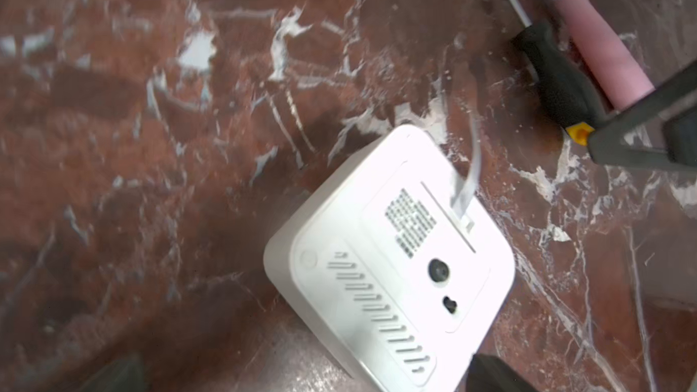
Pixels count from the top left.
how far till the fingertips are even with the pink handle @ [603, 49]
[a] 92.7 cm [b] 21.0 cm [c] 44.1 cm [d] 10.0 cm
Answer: [b]
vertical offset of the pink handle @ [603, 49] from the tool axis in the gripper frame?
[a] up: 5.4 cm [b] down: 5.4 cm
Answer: [a]
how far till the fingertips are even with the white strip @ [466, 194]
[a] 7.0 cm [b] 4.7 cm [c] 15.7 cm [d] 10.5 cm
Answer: [a]
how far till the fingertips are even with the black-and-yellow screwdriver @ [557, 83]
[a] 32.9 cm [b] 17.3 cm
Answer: [b]
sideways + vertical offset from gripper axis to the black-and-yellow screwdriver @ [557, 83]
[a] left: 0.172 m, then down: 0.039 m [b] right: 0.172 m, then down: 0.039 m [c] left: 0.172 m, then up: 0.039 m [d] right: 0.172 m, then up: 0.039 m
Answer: [d]
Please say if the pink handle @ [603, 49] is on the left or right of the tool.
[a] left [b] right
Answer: [b]
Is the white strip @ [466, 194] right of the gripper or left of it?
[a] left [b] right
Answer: [b]
